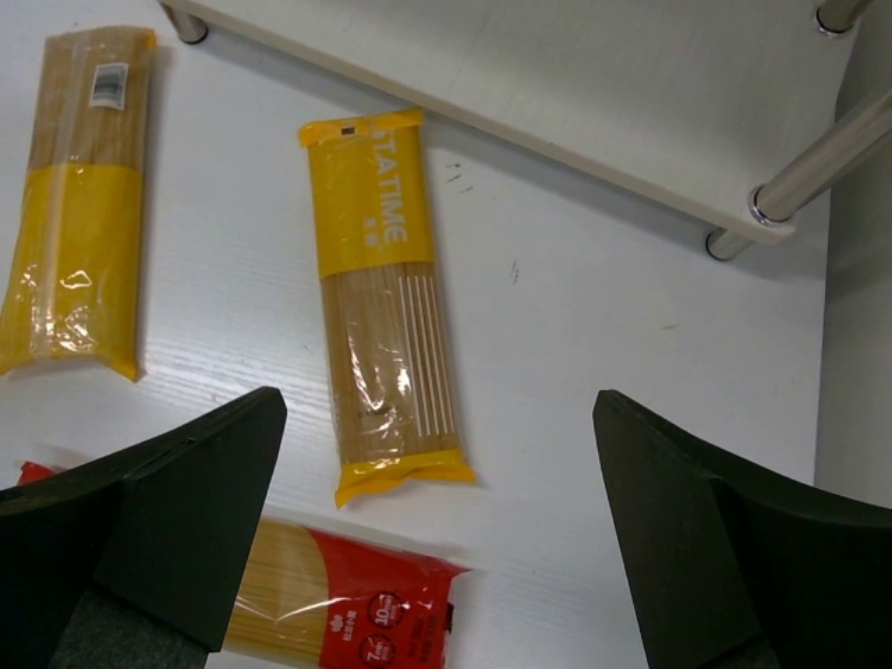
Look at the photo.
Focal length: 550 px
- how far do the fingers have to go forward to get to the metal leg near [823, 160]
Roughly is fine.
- Approximately 18 centimeters.
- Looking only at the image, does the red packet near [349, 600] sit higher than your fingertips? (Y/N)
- N.
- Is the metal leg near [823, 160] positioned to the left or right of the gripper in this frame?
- Right!
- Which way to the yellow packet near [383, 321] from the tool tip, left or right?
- left
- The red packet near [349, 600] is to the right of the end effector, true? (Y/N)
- N
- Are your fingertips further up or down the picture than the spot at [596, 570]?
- Up.
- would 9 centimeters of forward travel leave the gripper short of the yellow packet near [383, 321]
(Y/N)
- Y
